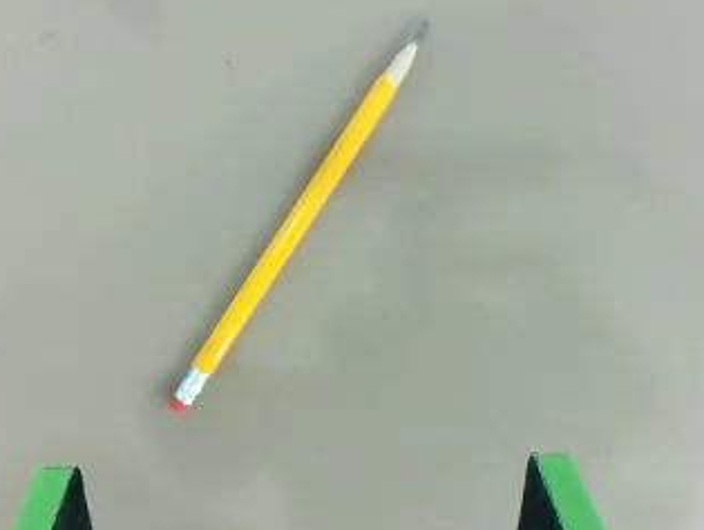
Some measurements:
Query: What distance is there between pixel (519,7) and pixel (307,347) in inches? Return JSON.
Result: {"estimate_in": 5.6}
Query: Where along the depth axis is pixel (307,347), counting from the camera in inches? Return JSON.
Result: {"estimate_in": 11.3}
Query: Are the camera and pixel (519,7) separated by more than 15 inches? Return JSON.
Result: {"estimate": false}
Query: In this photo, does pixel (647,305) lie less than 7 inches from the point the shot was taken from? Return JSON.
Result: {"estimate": false}
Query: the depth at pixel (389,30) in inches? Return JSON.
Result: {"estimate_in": 10.6}
